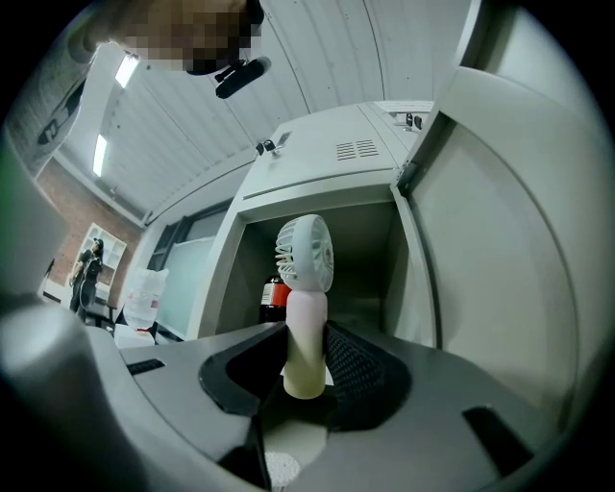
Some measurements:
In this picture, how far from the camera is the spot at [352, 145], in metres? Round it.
Roughly 0.22 metres
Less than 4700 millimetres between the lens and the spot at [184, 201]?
Yes
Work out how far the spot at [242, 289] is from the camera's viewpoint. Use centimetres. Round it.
Roughly 27 centimetres
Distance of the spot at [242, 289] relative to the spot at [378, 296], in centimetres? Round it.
Roughly 42 centimetres
